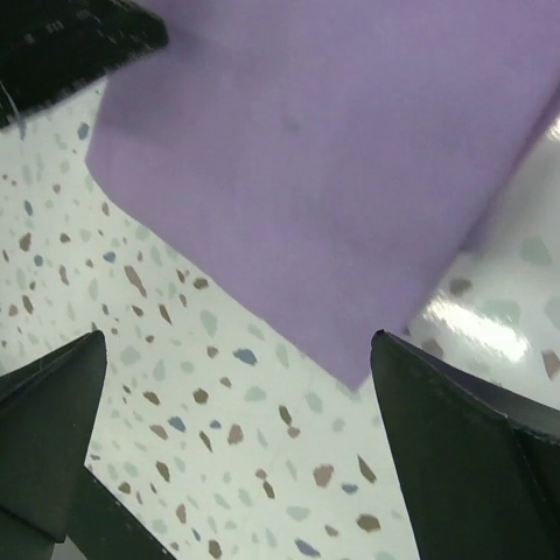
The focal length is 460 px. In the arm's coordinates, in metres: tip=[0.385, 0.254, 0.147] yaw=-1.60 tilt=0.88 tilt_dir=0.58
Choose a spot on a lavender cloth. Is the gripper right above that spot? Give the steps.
Lavender cloth: at (319, 148)
Where the gripper would land: (373, 281)
Gap right in the picture ~ -0.034 m
Gap up in the picture ~ 0.073 m
Picture right, in the arm's axes = (cos(yaw), sin(yaw)) = (cos(-1.60), sin(-1.60)) = (-0.029, -1.000)
Picture up, in the arm's axes = (-sin(yaw), cos(yaw)) = (1.000, -0.029)
Move = gap right * picture right + gap up * picture up = -0.034 * (-0.029, -1.000) + 0.073 * (1.000, -0.029) = (0.074, 0.032) m
Target = tip + move = (0.385, 0.254) + (0.074, 0.032) = (0.459, 0.286) m
Distance to move = sqrt(0.074**2 + 0.032**2) = 0.081 m
Lined up (within 0.02 m)? 0.081 >= 0.02, so no
